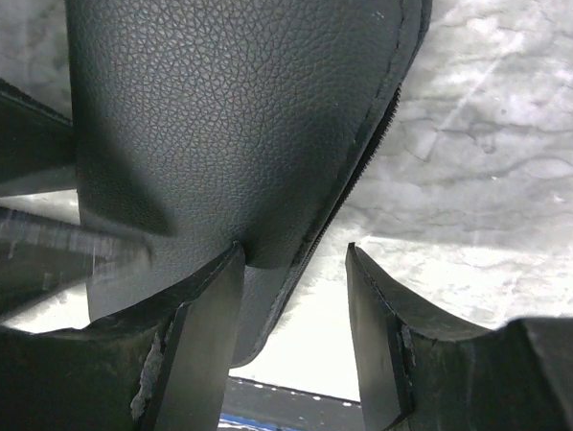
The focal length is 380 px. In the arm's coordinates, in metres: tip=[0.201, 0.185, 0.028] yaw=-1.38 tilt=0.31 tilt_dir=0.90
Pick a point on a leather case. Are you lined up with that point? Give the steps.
Leather case: at (235, 105)
Where the gripper would land: (294, 253)
Offset right in the image ~ -0.016 m
Offset up in the image ~ 0.061 m
Image right, in the arm's axes = (cos(yaw), sin(yaw)) = (cos(-1.38), sin(-1.38)) = (0.190, -0.982)
Image up, in the arm's axes = (-sin(yaw), cos(yaw)) = (0.982, 0.190)
Move = offset right * image right + offset up * image up = -0.016 * (0.190, -0.982) + 0.061 * (0.982, 0.190) = (0.057, 0.027) m
Goal = tip + move = (0.201, 0.185) + (0.057, 0.027) = (0.258, 0.212) m
Distance to move = sqrt(0.057**2 + 0.027**2) = 0.063 m
Lined up (within 0.02 m)? 0.063 >= 0.02, so no
